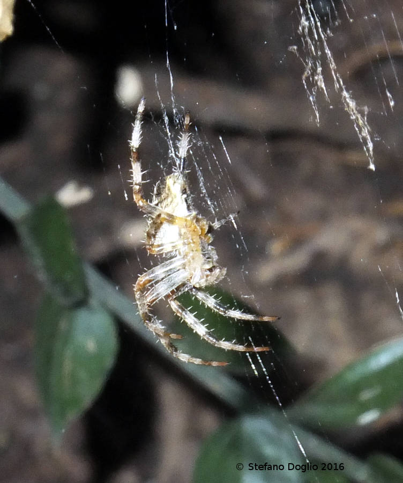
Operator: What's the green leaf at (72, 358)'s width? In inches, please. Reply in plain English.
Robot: A grasp on the green leaf at (72, 358) requires a jaw opening of about 0.4 in.
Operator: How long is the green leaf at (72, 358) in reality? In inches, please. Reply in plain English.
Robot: The real-world length of the green leaf at (72, 358) comes to approximately 0.7 in.
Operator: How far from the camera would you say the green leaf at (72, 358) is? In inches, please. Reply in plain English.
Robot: Along the camera's viewing axis, the green leaf at (72, 358) is 3.6 in out.
